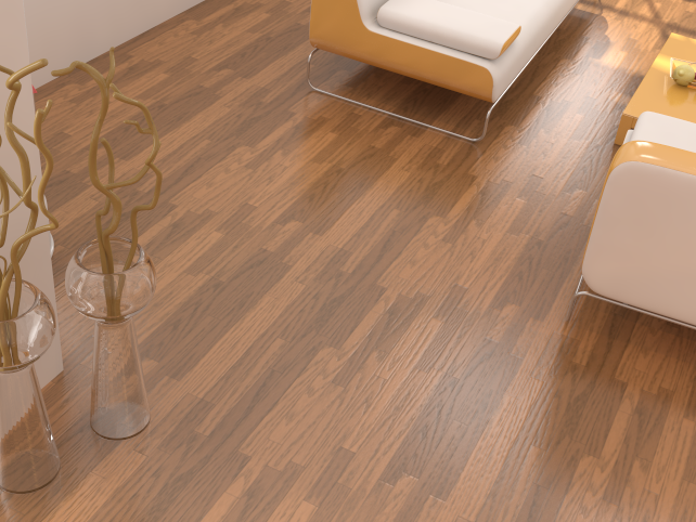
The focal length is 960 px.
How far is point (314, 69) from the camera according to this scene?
423 centimetres

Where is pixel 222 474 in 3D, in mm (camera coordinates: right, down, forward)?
(-309, 532, 2457)

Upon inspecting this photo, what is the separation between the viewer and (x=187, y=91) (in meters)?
3.97

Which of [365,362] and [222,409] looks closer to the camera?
[222,409]

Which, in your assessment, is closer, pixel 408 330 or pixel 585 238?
pixel 408 330

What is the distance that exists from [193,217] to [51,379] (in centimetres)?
83

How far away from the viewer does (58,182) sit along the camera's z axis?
339 centimetres

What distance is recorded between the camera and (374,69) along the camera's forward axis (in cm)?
429

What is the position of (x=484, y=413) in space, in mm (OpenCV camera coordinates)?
(381, 425, 2690)

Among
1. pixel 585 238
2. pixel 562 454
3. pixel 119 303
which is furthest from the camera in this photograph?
pixel 585 238

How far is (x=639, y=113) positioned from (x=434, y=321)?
1523 millimetres

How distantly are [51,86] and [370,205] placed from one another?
143 centimetres

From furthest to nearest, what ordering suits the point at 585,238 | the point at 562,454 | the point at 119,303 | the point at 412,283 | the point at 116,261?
1. the point at 585,238
2. the point at 412,283
3. the point at 562,454
4. the point at 116,261
5. the point at 119,303

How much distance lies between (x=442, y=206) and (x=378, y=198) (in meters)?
0.23

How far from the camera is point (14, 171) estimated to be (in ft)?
7.27

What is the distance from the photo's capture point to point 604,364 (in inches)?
114

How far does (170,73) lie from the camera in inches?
161

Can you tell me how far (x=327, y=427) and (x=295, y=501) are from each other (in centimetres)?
26

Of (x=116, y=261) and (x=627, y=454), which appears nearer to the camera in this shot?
(x=116, y=261)

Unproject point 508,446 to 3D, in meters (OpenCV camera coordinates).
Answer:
(0.44, 0.50, 2.60)

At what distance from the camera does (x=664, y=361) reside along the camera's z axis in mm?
2918

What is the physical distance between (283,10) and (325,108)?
3.20 ft

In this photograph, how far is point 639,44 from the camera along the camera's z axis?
4803 mm
